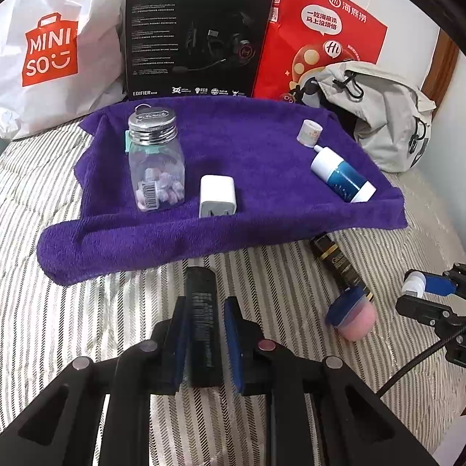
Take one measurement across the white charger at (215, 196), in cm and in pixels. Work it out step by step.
Actual span ~ 2.7 cm
Opposite edges: (199, 196), (235, 196)
Span in pixels = 235 - 199 = 36 px
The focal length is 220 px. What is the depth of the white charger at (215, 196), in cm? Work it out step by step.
Depth = focal length * actual span / span in pixels = 220 * 2.7 / 36 = 16.5 cm
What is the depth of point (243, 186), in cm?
20.5
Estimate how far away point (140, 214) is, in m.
0.18
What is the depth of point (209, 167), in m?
0.21
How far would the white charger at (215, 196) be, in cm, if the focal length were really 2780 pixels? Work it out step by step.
Depth = focal length * actual span / span in pixels = 2780 * 2.7 / 36 = 208.5 cm
